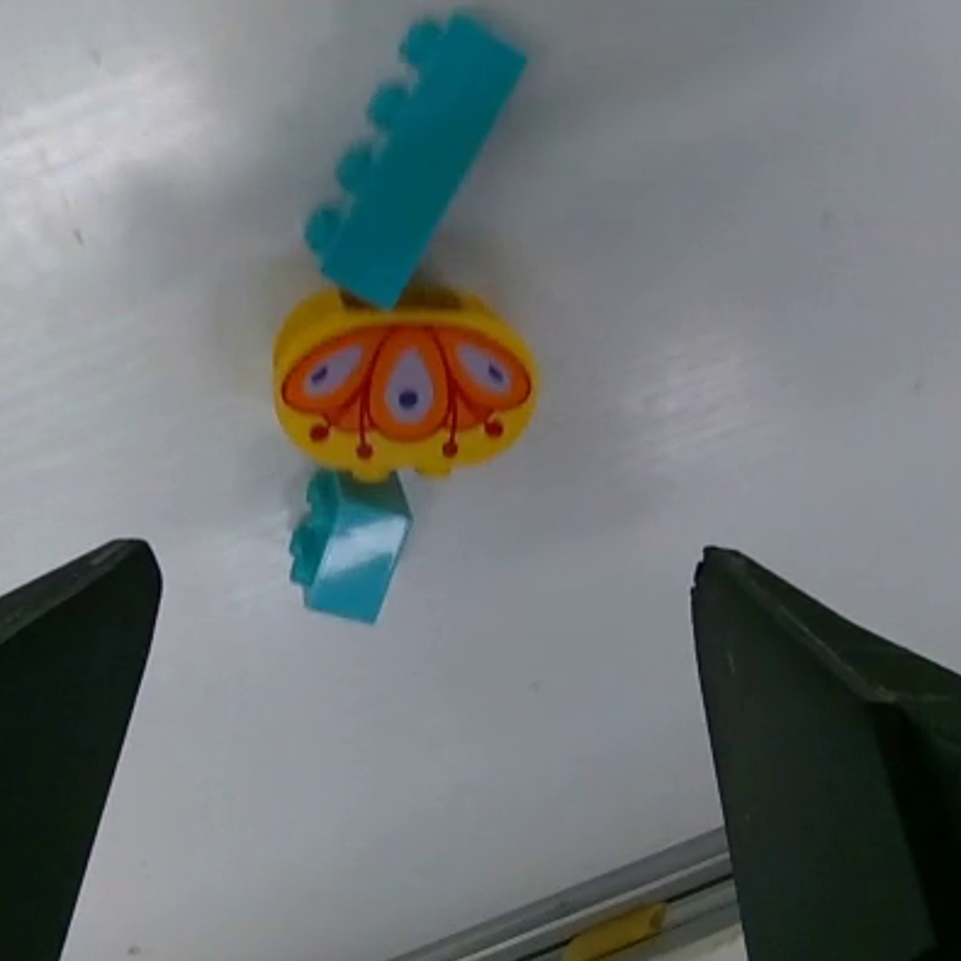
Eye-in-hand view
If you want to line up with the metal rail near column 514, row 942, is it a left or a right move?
right
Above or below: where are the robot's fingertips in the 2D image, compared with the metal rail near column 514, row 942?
above
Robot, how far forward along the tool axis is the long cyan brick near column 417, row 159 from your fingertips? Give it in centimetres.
10.0
